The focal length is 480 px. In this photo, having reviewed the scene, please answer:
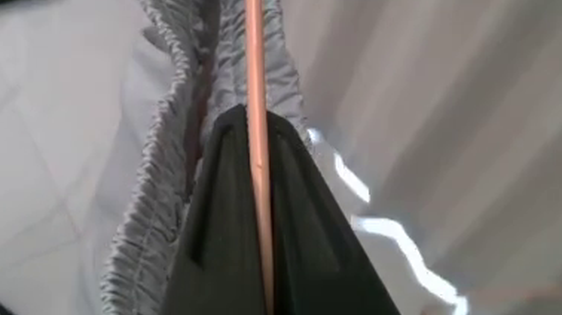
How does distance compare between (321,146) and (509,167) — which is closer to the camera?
(509,167)

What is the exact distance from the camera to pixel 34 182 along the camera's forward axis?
1.304 meters

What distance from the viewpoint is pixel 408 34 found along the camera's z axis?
4.241ft

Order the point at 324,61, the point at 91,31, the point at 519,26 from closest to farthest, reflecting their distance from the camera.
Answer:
the point at 519,26, the point at 324,61, the point at 91,31

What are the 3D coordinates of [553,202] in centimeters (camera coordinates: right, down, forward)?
(59.4, 9.8, 114.7)

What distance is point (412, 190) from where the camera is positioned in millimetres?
1440

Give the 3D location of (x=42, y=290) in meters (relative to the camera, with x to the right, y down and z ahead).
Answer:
(-0.595, 0.334, 1.129)

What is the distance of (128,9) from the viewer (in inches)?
76.86

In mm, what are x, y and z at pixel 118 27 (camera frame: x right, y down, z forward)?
(-672, -538, 1874)

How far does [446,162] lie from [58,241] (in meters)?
1.054

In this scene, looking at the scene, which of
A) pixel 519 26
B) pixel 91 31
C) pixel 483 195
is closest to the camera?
pixel 519 26

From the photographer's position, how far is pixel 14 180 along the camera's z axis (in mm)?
1284

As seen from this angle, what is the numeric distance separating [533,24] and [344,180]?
762mm

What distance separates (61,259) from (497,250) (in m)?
1.121

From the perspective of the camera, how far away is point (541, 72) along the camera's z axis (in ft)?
3.496

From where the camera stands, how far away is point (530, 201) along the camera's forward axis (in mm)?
1182

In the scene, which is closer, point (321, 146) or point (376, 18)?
point (376, 18)

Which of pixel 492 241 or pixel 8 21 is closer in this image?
pixel 492 241

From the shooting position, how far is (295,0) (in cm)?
154.5

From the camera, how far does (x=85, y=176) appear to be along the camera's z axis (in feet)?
4.531

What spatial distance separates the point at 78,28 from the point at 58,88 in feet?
1.186

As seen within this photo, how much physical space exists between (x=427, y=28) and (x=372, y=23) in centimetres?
18.4

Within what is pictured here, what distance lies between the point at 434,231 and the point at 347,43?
59.8 centimetres
